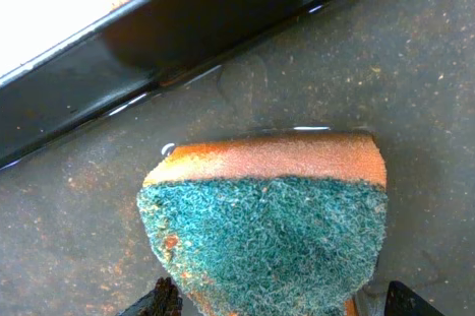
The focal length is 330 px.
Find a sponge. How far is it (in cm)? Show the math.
Position in the image: (262, 207)
Endpoints: (156, 254), (381, 247)
Size in pixels = sqrt((381 - 156)^2 + (254 - 247)^2) = 225 px
Actual size ≈ 5.1 cm
Distance from the camera = focal length * actual size / size in pixels = 330 * 5.1 / 225 = 7.5 cm
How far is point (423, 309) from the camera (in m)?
0.074
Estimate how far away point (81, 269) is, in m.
0.115
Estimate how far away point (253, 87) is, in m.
0.091
